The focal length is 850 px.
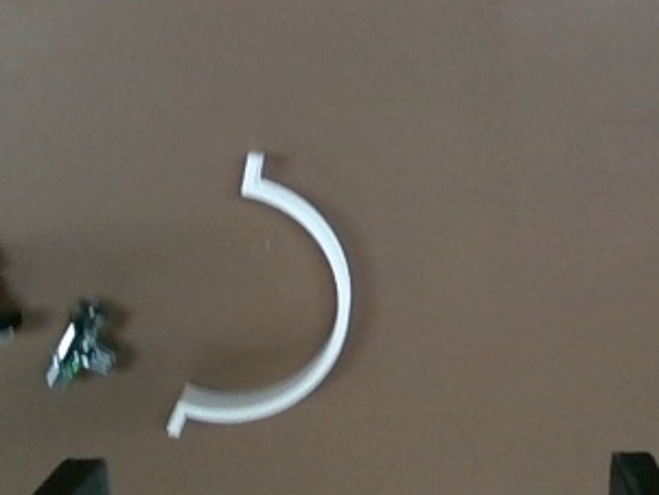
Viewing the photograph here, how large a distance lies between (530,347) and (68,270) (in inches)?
12.47

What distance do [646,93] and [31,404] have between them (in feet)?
1.532

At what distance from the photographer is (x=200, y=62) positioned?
1.818 ft

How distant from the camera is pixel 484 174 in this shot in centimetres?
56.1

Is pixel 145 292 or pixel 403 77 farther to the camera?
pixel 145 292

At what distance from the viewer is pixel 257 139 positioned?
22.19 inches

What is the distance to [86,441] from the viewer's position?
61.8cm

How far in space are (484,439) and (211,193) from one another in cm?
25.5

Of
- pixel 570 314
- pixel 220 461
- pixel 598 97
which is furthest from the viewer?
pixel 220 461

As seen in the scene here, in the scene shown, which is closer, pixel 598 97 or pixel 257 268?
pixel 598 97

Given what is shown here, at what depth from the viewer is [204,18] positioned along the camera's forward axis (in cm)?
54.7

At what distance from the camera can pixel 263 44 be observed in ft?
1.801

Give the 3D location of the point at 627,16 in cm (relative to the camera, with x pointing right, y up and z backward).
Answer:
(19.6, 15.2, -53.1)

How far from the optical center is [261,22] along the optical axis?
21.49 inches

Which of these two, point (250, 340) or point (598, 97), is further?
point (250, 340)

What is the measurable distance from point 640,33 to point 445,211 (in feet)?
0.576

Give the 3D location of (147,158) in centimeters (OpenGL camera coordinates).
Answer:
(-11.8, 6.0, -57.1)

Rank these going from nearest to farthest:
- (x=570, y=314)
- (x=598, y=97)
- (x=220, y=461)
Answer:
1. (x=598, y=97)
2. (x=570, y=314)
3. (x=220, y=461)

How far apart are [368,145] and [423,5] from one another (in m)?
0.099

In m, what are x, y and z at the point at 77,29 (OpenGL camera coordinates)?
(-0.162, 0.141, -0.553)

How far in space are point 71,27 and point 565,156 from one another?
335 mm

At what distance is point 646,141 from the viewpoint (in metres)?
0.549

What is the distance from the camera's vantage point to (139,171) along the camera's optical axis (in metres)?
0.573
